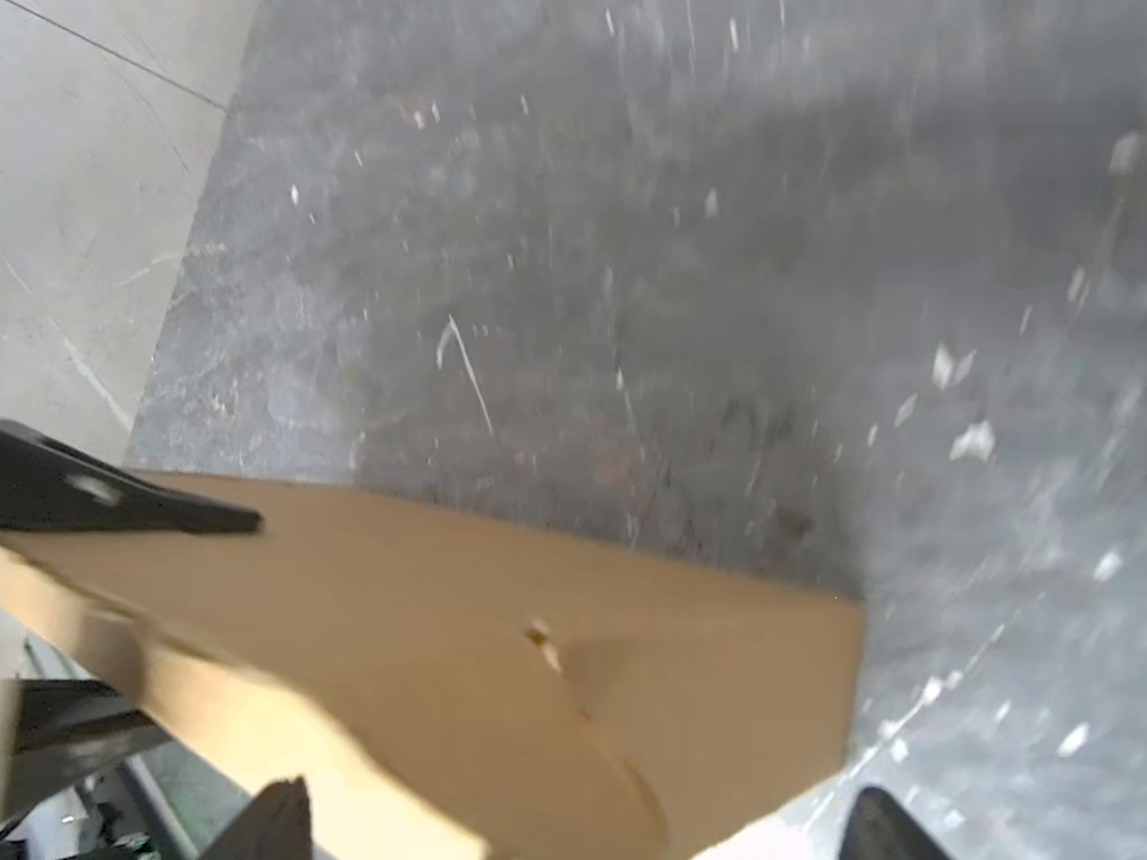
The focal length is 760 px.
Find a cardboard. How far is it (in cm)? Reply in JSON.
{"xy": [535, 706], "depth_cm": 11.8}
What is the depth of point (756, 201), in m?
0.300
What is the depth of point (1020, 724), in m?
0.217
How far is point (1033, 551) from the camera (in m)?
0.222
